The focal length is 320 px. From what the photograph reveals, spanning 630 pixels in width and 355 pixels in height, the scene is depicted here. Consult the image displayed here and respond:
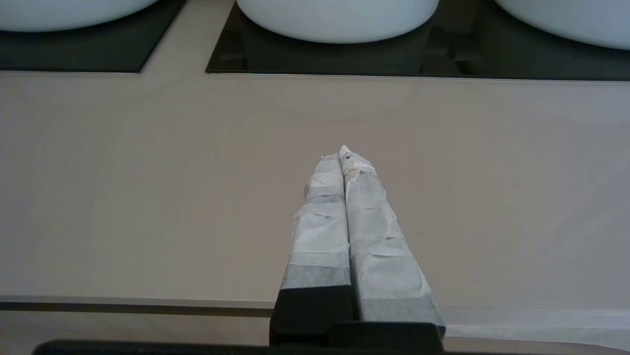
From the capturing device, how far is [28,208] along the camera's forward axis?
0.26m

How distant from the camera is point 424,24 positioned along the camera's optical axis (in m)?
0.42

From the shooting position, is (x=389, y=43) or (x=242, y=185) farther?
(x=389, y=43)

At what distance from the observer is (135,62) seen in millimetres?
382

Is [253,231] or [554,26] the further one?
[554,26]

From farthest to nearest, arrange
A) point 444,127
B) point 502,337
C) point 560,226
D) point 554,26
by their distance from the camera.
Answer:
point 554,26
point 444,127
point 560,226
point 502,337

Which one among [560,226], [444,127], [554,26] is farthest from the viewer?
[554,26]

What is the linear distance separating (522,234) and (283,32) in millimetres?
345

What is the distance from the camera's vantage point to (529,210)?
25.0 centimetres

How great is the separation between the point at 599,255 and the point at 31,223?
0.43 meters

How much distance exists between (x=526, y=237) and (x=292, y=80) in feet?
0.88

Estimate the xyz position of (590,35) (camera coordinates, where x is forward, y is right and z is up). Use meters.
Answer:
(0.375, 0.328, 0.171)

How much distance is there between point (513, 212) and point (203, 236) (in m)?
0.24

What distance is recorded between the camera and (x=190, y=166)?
282mm

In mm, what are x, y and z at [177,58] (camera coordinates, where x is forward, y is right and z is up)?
(385, -170, 147)

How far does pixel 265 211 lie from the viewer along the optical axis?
253mm

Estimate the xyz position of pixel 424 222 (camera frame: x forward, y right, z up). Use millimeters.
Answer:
(245, 83, -33)

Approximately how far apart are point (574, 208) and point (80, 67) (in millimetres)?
529

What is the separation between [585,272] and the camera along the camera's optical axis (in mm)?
219

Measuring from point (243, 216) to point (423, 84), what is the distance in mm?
240

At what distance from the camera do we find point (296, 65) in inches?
14.57

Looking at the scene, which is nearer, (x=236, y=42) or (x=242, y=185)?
(x=242, y=185)

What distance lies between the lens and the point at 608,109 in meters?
0.32
